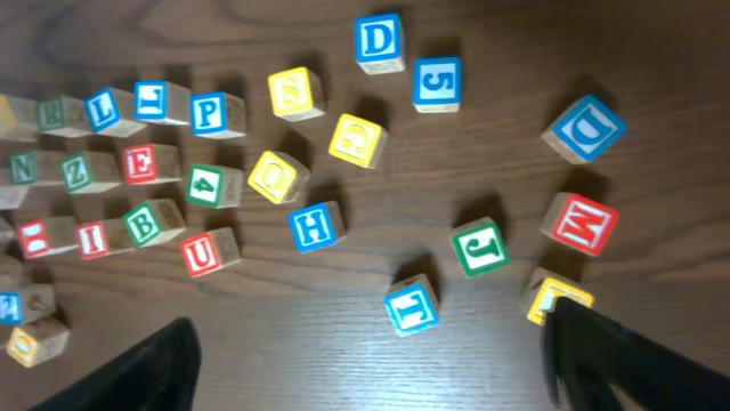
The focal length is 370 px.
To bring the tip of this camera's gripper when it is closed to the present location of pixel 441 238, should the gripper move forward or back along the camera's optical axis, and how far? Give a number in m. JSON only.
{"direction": "forward", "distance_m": 0.181}

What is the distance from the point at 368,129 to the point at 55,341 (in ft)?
1.212

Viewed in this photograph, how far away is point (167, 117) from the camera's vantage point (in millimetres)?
293

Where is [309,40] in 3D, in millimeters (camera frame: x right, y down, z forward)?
(-41, -128, 291)

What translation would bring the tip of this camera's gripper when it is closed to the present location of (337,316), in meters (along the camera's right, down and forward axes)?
(-0.020, 0.057, 0.205)

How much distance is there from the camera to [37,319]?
357 millimetres

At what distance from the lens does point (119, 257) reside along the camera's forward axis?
34.7cm

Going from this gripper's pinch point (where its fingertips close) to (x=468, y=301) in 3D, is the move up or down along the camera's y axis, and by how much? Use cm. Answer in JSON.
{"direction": "down", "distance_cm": 3.8}

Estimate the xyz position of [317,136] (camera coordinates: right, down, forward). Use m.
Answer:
(-0.035, -0.053, 0.294)

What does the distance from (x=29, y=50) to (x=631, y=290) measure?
1.833 ft

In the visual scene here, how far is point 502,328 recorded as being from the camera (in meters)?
0.270

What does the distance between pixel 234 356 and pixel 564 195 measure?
293mm

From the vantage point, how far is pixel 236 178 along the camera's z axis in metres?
0.301

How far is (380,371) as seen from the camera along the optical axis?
0.293 metres

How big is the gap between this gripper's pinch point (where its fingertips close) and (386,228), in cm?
19.2

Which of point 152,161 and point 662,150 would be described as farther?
point 152,161

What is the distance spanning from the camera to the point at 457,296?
0.905 feet

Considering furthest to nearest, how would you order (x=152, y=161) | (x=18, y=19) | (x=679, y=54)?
(x=18, y=19)
(x=152, y=161)
(x=679, y=54)

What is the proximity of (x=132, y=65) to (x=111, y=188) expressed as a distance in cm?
11.5

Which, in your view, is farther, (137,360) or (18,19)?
(18,19)

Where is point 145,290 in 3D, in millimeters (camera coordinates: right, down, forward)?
(-201, 81, 343)

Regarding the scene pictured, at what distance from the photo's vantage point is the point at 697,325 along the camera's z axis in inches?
9.46

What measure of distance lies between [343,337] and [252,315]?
82 millimetres

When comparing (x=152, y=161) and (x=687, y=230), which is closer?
(x=687, y=230)

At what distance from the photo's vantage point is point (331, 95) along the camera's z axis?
289mm

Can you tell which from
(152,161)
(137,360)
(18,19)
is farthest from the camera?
(18,19)

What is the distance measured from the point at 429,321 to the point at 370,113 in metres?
0.157
